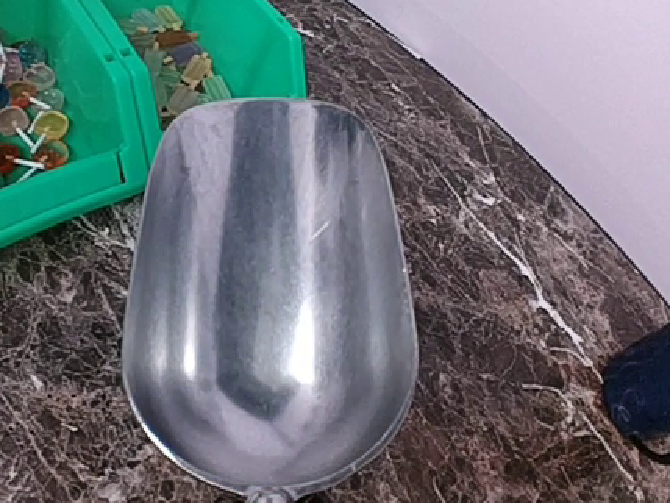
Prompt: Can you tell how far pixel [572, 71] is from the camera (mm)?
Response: 461

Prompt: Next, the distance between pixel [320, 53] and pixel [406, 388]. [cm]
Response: 40.2

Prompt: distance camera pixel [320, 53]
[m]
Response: 0.453

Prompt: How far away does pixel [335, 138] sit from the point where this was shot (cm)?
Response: 14.1

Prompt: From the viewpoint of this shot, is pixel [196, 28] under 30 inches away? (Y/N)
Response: Y

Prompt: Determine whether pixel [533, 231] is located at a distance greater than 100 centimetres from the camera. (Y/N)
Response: N

